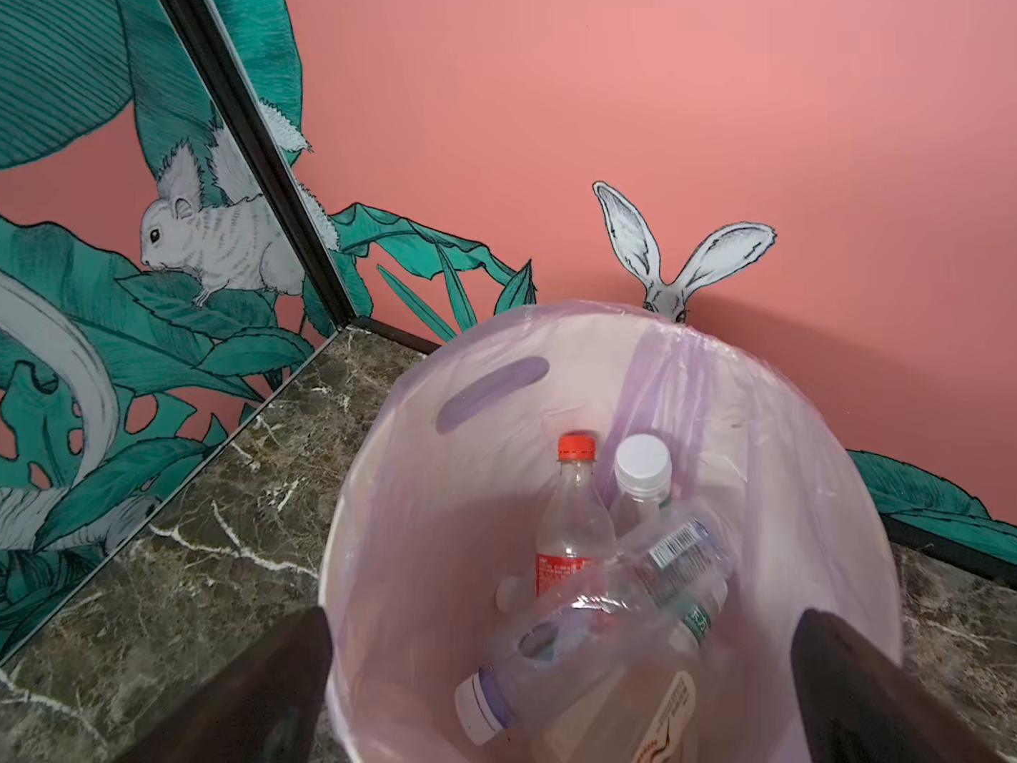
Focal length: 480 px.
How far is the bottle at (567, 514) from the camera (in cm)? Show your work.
True size ~ 5.0 cm
Edge pixels: (544, 514), (609, 516)
Size in pixels = sqrt((609 - 544)**2 + (516 - 514)**2) = 65 px
Depth = focal length * true size / size in pixels = 480 * 5.0 / 65 = 36.9 cm
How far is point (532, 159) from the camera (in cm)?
46.6
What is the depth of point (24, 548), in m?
0.523
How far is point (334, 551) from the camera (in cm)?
22.8
